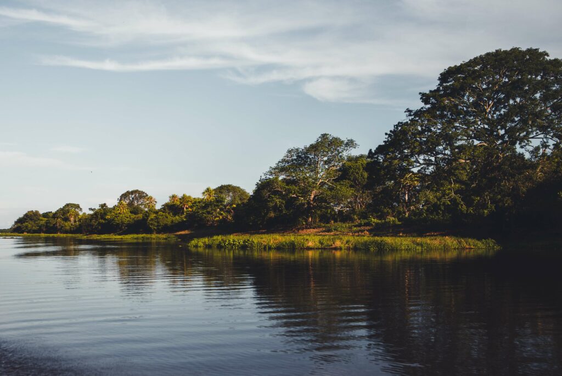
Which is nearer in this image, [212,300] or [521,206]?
[212,300]

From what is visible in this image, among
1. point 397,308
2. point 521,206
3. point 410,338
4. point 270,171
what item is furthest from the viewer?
point 270,171

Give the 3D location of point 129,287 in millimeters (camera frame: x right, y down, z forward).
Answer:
(-7079, 4664, 21859)

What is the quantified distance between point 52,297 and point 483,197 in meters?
42.5

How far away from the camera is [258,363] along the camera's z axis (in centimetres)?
983

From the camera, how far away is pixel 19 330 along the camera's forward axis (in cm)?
1296

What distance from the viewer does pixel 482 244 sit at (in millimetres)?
45719

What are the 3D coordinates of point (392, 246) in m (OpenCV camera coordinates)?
(10.94, 5.76, 45.97)

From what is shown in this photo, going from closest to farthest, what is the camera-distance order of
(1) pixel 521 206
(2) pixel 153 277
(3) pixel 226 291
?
(3) pixel 226 291 < (2) pixel 153 277 < (1) pixel 521 206

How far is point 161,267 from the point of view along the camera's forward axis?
31797mm

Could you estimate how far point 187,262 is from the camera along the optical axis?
116 feet

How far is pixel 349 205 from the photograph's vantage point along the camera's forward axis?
7306 centimetres

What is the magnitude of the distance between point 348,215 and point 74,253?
39.8 metres

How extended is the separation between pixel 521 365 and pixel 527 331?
3250 mm

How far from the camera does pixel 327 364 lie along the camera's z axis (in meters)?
9.67

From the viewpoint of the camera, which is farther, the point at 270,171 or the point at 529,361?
the point at 270,171

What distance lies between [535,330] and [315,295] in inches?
326

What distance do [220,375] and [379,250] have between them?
124 feet

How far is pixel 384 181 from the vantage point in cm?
5897

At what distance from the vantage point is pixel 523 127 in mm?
53125

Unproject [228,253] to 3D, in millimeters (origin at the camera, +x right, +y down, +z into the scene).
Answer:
(-5154, 6395, 45906)

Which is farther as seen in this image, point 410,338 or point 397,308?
point 397,308

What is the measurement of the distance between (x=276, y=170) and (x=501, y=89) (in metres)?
33.9
